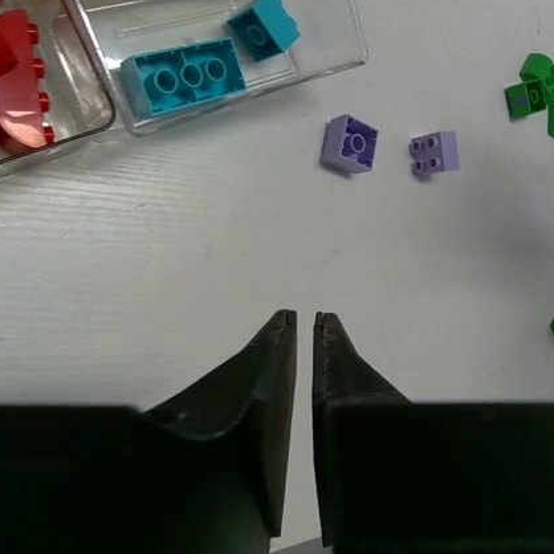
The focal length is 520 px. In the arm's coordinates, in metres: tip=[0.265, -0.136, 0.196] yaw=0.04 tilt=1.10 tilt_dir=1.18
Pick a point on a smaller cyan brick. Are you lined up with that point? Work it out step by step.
Smaller cyan brick: pixel (264, 28)
Going straight down, the gripper lands at: (110, 310)
Error right in the picture ≈ 0.074 m
Error up in the picture ≈ 0.170 m
Picture right, in the arm's axes = (cos(yaw), sin(yaw)) = (cos(0.04), sin(0.04)) = (0.999, 0.040)
Picture up, in the arm's axes = (-sin(yaw), cos(yaw)) = (-0.040, 0.999)
Move = error right × picture right + error up × picture up = 0.074 × (0.999, 0.040) + 0.170 × (-0.040, 0.999) = (0.067, 0.173) m
New position = tip + move = (0.265, -0.136) + (0.067, 0.173) = (0.332, 0.037) m
Distance to move = √(0.067² + 0.173²) = 0.186 m
Lined up (within 0.02 m)? 0.186 ≥ 0.02, so no
